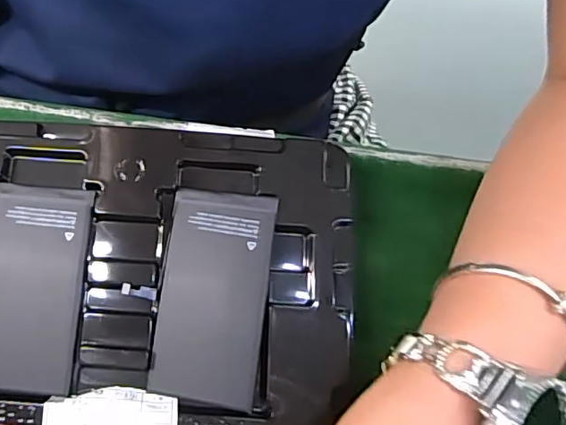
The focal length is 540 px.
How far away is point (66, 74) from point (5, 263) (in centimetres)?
12.3

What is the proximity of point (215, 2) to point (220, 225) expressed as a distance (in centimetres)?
10.4

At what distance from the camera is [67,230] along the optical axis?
10.04 inches

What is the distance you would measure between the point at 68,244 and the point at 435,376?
0.169m

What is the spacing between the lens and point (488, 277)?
0.247 meters

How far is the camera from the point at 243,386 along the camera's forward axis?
0.253 meters

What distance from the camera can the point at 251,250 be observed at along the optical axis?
0.864 feet

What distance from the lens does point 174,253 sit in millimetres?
263

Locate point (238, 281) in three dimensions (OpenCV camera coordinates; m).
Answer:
(-0.023, 0.032, 0.262)

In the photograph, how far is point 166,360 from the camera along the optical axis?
255 mm

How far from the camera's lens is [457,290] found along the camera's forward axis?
0.256m

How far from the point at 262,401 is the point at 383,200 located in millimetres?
129

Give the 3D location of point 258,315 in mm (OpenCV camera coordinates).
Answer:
(-13, 47, 259)

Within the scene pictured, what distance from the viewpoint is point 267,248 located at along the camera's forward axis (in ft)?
0.866

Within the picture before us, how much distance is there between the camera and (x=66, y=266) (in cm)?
25.3

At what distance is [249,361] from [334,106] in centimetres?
29.2

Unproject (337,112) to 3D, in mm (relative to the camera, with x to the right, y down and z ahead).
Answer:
(44, -89, 492)
